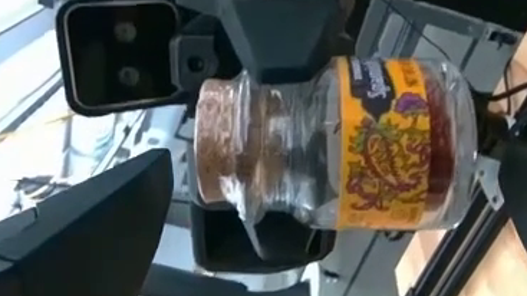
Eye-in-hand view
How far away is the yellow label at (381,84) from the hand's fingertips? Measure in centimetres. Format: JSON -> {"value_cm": 2.4}
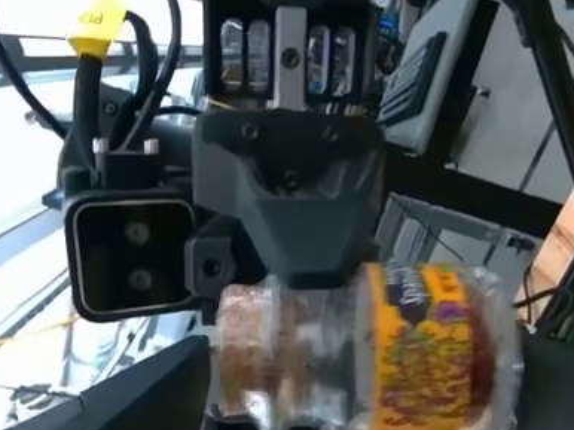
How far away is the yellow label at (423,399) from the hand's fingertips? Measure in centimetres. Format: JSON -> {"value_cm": 2.2}
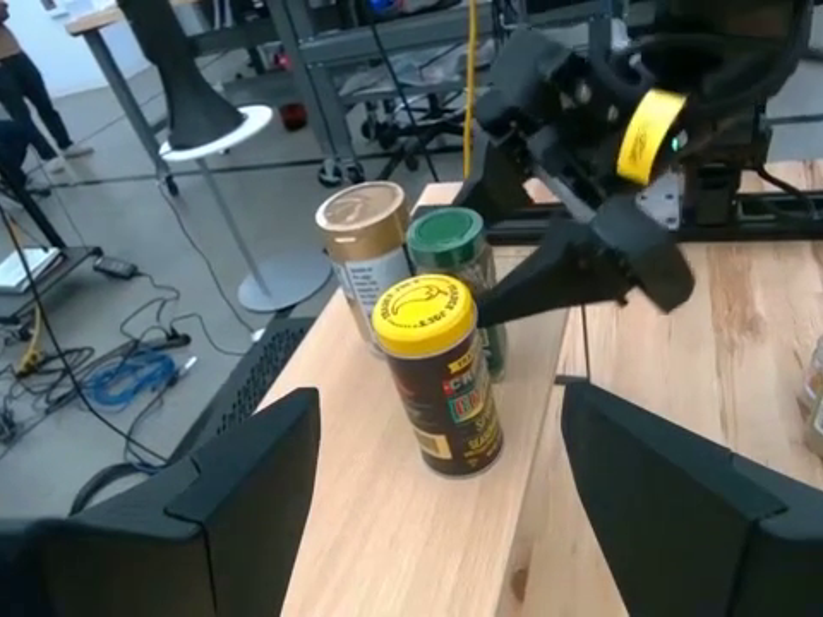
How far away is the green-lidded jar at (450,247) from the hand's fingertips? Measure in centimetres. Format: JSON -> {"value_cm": 19.6}
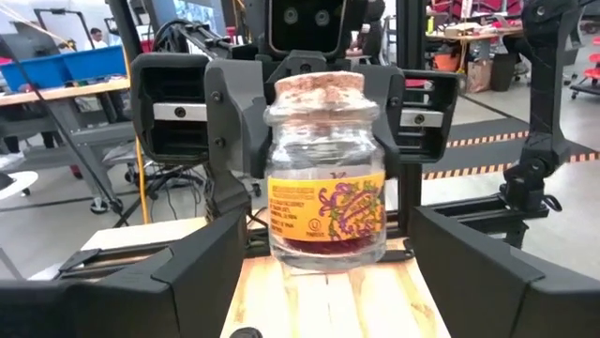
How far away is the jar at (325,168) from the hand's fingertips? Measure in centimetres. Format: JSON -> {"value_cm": 3.0}
